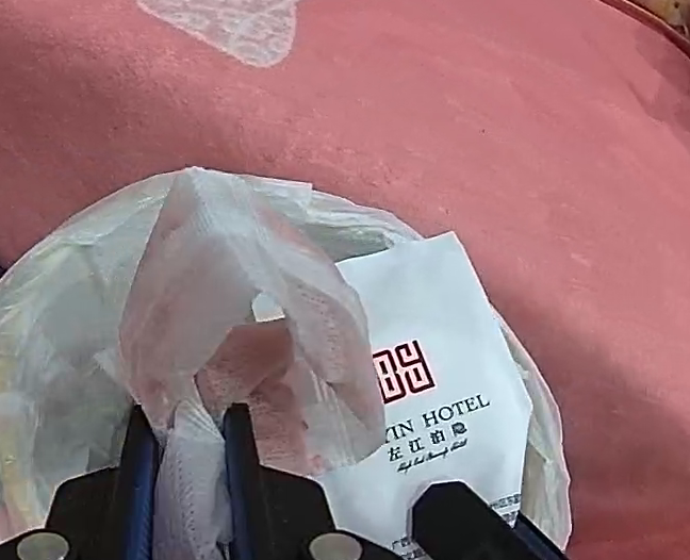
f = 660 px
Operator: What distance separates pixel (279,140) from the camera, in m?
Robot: Roughly 0.348 m from the viewpoint.
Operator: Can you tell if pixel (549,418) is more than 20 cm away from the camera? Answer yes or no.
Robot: yes
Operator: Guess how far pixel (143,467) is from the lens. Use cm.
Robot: I'd estimate 9.6 cm.
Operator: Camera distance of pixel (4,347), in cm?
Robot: It's 21.7 cm away.
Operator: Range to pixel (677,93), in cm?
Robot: Pixel (677,93) sits about 67.6 cm away.
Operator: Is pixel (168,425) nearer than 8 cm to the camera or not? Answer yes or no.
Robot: no
